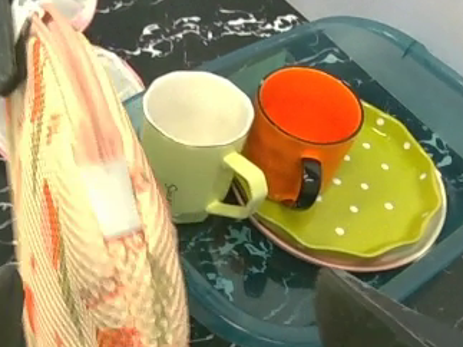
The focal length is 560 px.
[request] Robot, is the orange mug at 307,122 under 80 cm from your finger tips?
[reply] yes
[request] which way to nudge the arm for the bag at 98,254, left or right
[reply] Hmm, left.
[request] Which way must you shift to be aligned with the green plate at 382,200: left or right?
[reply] Right!
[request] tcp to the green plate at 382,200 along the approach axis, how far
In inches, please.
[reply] The green plate at 382,200 is 9.9 in ahead.
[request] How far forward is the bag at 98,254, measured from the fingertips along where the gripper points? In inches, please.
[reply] 0.5 in along the approach axis.
